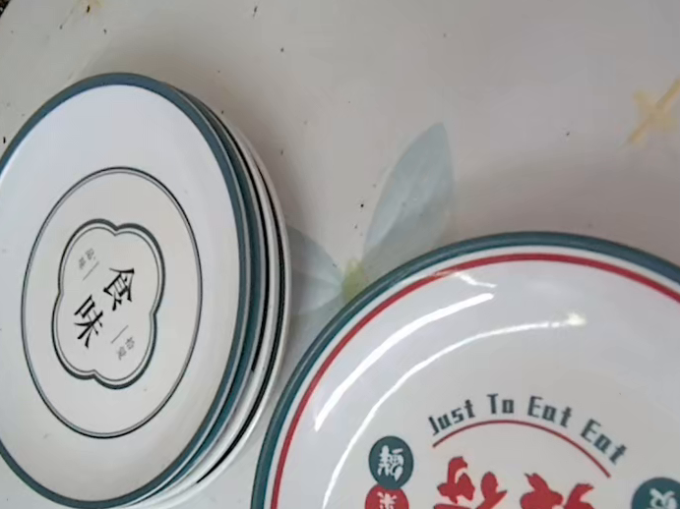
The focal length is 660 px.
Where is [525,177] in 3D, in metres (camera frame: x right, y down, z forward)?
(0.068, -0.024, 0.249)

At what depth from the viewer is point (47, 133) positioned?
34.0cm

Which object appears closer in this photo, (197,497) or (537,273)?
(537,273)

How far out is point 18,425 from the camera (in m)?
0.324

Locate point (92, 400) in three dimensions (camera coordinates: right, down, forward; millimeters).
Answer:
(-116, 67, 312)

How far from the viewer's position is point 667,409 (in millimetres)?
192

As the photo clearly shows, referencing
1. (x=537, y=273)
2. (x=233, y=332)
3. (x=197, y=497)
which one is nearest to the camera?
(x=537, y=273)

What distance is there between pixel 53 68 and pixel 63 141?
3.45 inches

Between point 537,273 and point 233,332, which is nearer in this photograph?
point 537,273

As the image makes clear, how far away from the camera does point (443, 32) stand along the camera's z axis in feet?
0.914

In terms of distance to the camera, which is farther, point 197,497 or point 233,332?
point 197,497

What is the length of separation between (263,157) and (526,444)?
17.1 cm

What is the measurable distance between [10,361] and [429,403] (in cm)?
22.3

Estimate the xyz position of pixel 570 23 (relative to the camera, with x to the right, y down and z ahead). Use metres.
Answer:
(0.083, -0.074, 0.252)

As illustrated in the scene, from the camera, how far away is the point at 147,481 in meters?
0.272

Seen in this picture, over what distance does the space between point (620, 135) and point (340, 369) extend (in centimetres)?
12.5

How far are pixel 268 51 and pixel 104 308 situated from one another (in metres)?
0.133

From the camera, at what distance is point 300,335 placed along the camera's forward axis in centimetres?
28.5

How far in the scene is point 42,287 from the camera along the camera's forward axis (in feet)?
1.122

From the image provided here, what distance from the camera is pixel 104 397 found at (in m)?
0.308

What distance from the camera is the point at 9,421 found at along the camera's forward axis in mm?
326

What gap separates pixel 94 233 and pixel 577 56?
223 millimetres

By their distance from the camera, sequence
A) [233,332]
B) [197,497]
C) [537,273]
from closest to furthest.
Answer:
[537,273]
[233,332]
[197,497]
